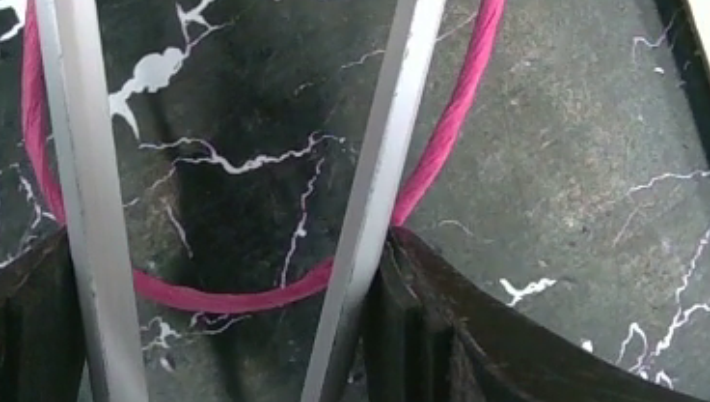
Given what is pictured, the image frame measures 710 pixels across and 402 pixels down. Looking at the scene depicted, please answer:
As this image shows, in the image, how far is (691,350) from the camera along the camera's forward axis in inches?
8.08

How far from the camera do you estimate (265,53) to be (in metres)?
0.195

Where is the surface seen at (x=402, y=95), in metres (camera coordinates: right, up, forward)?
(0.007, 0.017, 0.132)

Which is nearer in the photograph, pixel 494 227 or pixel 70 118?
pixel 70 118

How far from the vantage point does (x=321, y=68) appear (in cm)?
19.5

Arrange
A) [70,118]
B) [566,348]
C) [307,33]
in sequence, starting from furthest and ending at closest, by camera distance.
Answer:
[307,33] > [70,118] > [566,348]

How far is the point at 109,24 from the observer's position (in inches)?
7.60

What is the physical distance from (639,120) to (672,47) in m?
0.018

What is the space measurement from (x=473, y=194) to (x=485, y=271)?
0.73 inches

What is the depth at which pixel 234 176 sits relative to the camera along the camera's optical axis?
19.9 centimetres

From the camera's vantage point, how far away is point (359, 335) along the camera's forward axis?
5.61 inches

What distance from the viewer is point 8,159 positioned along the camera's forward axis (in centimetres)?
19.7

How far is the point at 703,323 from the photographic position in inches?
8.05

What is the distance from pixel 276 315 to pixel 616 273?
0.080m

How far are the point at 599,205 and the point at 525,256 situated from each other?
2.0 cm

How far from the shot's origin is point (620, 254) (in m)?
0.202

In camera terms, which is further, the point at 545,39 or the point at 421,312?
the point at 545,39

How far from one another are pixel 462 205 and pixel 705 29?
0.218 feet

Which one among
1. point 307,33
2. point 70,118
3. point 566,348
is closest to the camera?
point 566,348

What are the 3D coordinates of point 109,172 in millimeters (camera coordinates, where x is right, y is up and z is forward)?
(-37, 4, 122)

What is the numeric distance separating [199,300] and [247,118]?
0.046 m

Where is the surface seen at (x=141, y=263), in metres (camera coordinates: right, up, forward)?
(-0.052, -0.015, 0.201)

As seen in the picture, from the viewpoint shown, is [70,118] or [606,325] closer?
[70,118]
